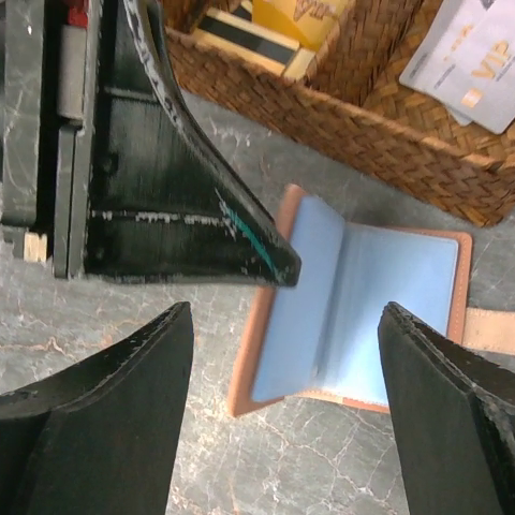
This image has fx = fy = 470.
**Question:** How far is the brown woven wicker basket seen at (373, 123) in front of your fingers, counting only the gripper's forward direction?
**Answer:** About 9.6 cm

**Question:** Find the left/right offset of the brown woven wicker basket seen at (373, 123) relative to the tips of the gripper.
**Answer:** Right 3.9 cm

